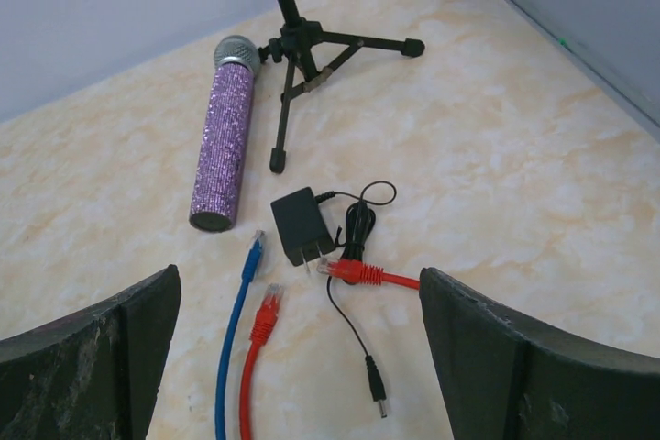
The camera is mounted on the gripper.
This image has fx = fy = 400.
**Suppose a check flags an error unless the purple microphone at [225, 137] sits right of the gripper from the camera's view. Would the check pass?
[1] no [2] yes**
[1]

**Suppose the wrist-camera picture is spun 180 degrees. Of the purple microphone at [225, 137] or the black adapter at [300, 225], which ends up closer to the image's bottom?
[1] the black adapter [2] the purple microphone**
[2]

